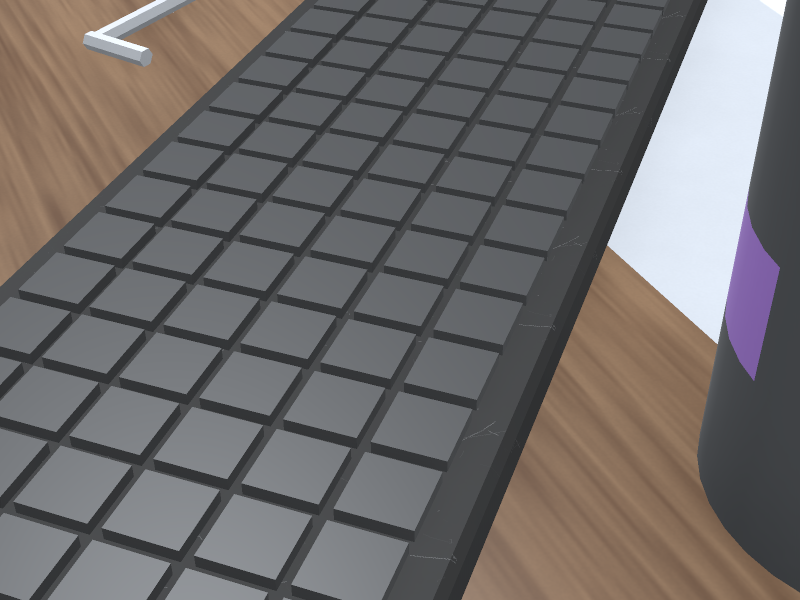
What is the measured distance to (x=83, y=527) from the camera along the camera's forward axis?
22.3 cm

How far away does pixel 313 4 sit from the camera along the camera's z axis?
0.415m

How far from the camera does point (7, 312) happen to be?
273 mm

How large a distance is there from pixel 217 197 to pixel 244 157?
2.1cm

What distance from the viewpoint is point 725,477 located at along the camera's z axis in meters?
0.232

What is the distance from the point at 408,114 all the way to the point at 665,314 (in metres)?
0.101

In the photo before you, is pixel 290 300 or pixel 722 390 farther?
pixel 290 300

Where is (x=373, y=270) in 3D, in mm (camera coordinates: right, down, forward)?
(-6, -7, 290)

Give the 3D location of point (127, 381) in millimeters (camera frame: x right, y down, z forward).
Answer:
(-57, 17, 255)

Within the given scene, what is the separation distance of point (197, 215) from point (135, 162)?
3.8 centimetres

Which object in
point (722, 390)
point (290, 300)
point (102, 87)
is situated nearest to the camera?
point (722, 390)

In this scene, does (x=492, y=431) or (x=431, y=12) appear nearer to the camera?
(x=492, y=431)

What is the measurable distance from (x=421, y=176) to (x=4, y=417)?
0.127 meters

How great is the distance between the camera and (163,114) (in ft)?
1.254

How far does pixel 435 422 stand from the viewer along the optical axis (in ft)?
0.799

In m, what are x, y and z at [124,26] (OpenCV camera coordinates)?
(-0.096, -0.096, 0.424)

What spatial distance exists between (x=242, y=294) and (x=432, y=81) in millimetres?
118

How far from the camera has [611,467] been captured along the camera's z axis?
257 mm

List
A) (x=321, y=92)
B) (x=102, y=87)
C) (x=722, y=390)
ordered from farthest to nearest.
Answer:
1. (x=102, y=87)
2. (x=321, y=92)
3. (x=722, y=390)

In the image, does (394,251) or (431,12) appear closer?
(394,251)

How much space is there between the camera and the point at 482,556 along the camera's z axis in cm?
23.8

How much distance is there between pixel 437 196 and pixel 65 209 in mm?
107

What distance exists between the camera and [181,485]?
9.05 inches
